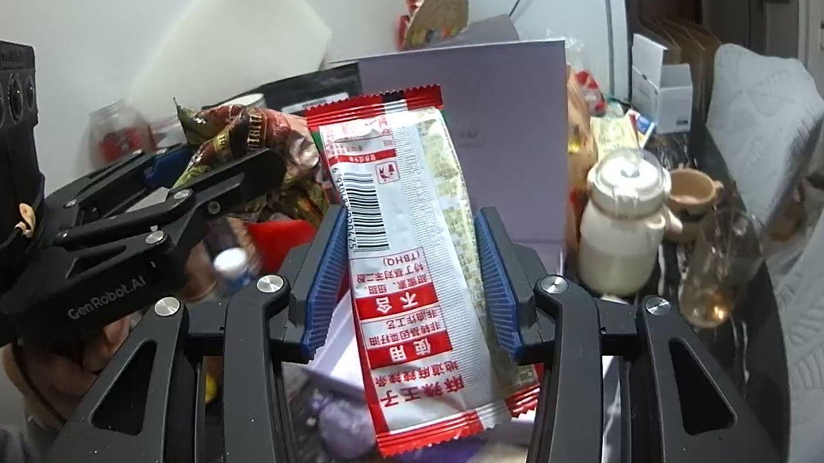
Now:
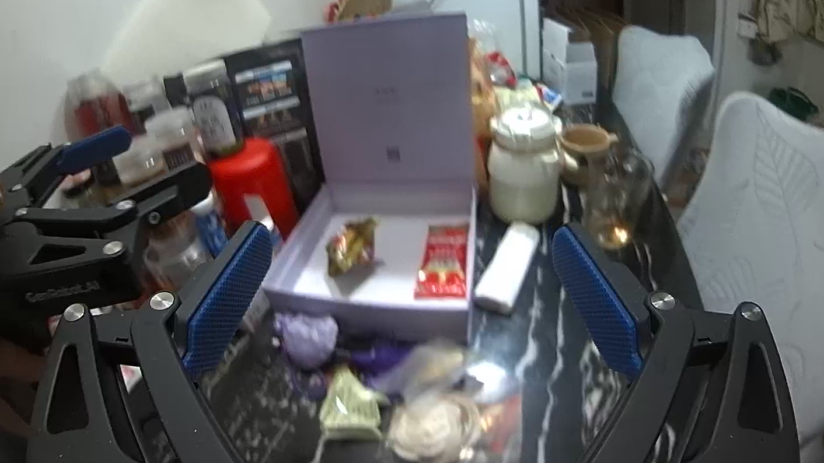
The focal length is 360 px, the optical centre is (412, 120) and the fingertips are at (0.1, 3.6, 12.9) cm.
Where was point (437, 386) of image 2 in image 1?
out of view
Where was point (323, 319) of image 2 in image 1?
[366, 410]
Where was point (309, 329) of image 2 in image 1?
[349, 419]
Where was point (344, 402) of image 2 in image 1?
out of view
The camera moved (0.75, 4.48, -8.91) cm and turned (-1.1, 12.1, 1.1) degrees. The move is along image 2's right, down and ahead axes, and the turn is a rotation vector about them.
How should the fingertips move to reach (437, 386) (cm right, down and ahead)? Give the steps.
Match in image 1: out of view, so can't triangulate
Depth ~ 22.7 cm
Right of the camera ~ 2.0 cm
Down from the camera ~ 21.0 cm
From the fingertips = (right, down, depth) - fingertips = (2.0, 21.0, 22.7) - (0.1, 3.6, 12.9) = (1.9, 17.4, 9.8) cm
Is that point where the fingertips would close? no
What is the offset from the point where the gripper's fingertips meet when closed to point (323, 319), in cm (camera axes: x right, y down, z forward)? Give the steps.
Match in image 1: (366, 410)
Lens distortion: too large to triangulate
Depth ~ 31.8 cm
Right of the camera ~ -9.1 cm
Down from the camera ~ 20.3 cm
From the fingertips = (right, down, depth) - fingertips = (-9.1, 20.3, 31.8) - (0.1, 3.6, 12.9) = (-9.2, 16.7, 18.9) cm
Is that point where the fingertips would close? no
